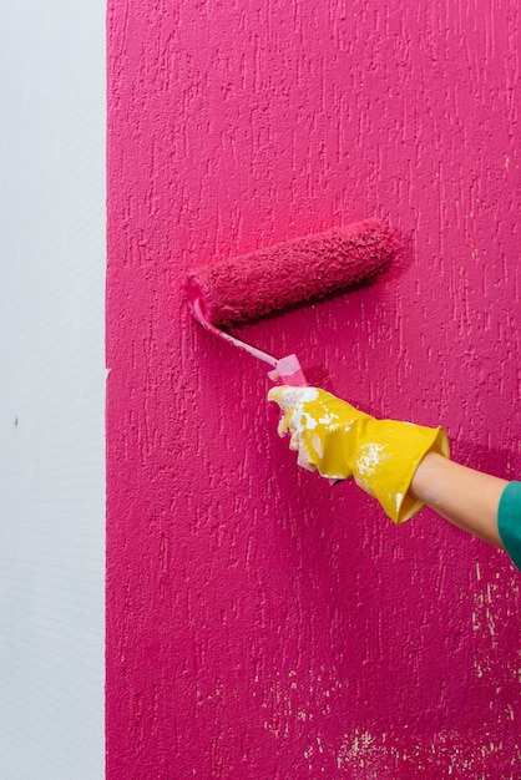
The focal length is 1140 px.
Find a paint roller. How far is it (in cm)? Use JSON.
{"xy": [287, 282], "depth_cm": 131.0}
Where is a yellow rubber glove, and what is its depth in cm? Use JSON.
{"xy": [357, 446], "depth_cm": 124.2}
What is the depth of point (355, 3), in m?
1.454
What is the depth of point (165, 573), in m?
1.313
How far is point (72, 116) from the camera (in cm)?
146.5
